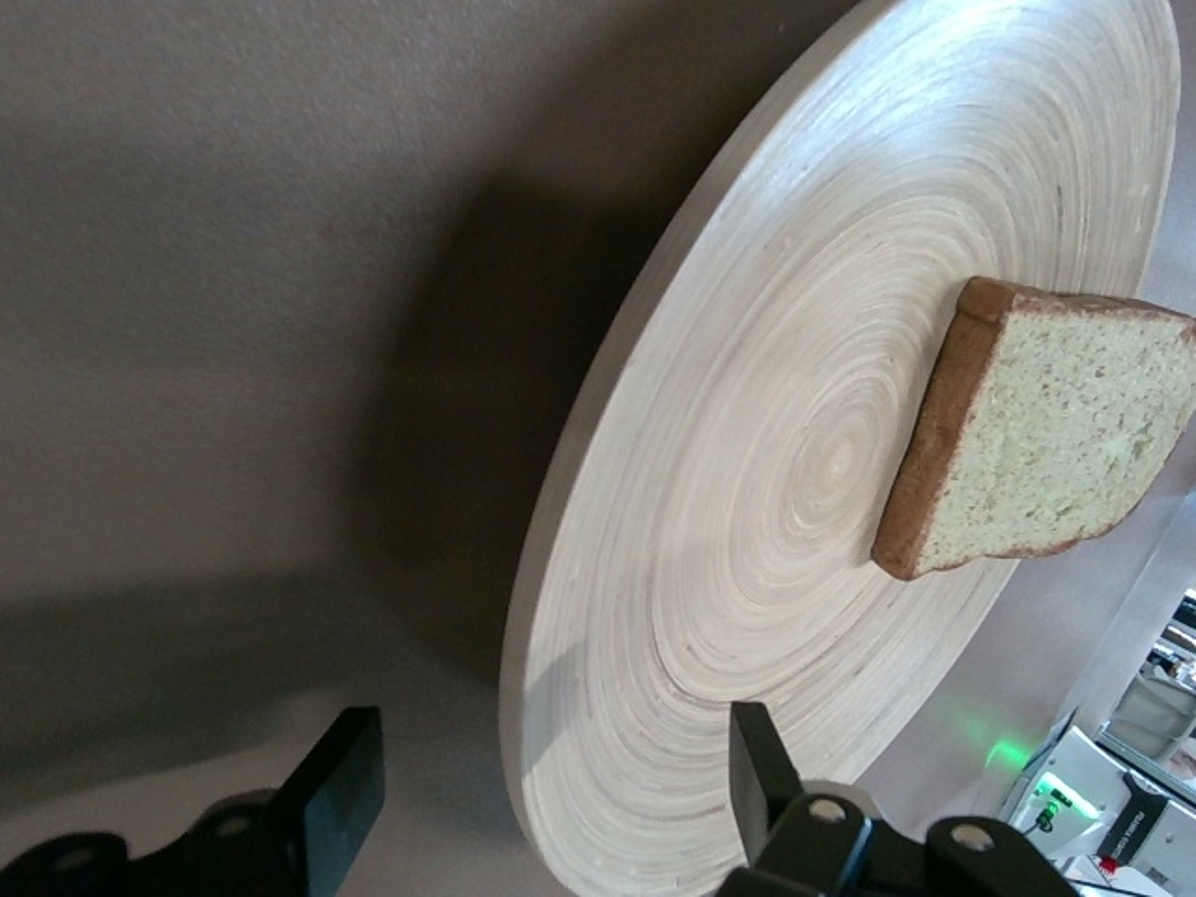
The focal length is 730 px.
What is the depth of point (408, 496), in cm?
15.4
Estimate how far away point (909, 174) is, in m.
0.188
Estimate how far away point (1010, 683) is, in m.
0.683
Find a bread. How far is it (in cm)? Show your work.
Location: (1060, 397)
Edge pixels: (1005, 556), (1095, 298)
Size in the image = sqrt((1095 - 1005)**2 + (556 - 298)**2) = 273 px
Actual size ~ 10.7 cm
Depth = focal length * actual size / size in the image = 730 * 10.7 / 273 = 28.6 cm
